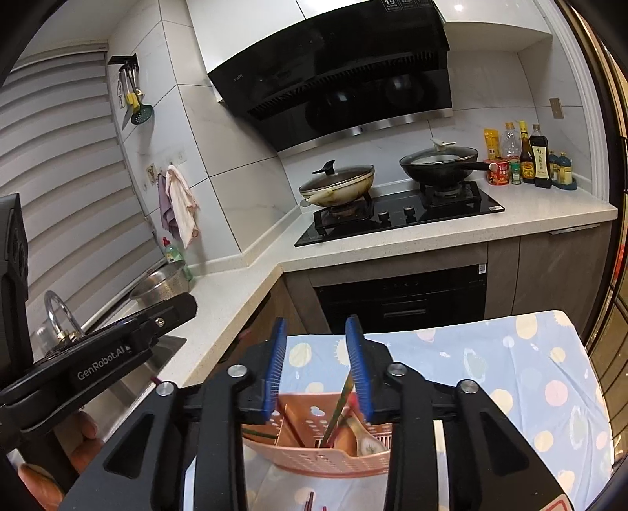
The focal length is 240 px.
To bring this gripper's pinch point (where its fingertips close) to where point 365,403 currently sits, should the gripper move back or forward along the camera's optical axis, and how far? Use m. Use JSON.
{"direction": "back", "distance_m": 0.057}

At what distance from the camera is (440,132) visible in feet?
3.018

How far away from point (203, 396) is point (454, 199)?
0.924m

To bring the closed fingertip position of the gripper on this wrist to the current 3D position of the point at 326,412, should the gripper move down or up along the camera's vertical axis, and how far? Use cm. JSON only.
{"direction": "down", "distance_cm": 13.4}

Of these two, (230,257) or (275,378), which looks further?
(230,257)

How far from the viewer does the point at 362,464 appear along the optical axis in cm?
20.2

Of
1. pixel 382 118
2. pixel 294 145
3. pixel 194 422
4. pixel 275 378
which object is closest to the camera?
pixel 194 422

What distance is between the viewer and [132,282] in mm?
834

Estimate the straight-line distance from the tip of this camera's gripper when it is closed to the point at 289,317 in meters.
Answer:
0.740

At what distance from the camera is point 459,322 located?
0.742m

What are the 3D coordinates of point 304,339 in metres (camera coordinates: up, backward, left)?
(-0.156, -0.493, 0.024)

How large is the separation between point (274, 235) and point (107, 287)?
2.565 feet

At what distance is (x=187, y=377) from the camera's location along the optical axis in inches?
16.53

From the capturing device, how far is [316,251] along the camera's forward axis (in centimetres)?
79.5

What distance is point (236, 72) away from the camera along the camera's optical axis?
26.85 inches

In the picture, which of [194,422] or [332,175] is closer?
[194,422]

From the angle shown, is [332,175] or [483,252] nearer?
[483,252]

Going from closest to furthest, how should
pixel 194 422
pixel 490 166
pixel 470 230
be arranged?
pixel 194 422
pixel 490 166
pixel 470 230

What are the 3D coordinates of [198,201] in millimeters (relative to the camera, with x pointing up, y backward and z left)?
(228, -799, 430)

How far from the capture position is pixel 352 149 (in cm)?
109.6

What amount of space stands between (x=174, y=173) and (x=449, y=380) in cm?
98.7

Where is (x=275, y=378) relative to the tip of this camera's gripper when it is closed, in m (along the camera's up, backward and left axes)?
(-0.008, 0.043, 0.017)

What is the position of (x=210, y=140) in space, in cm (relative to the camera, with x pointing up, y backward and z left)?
(45.5, -75.1, 38.4)

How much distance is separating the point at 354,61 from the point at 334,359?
0.935m

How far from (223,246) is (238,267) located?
0.099 meters

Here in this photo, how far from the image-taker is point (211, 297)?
0.742 metres

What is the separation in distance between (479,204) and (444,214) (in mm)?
153
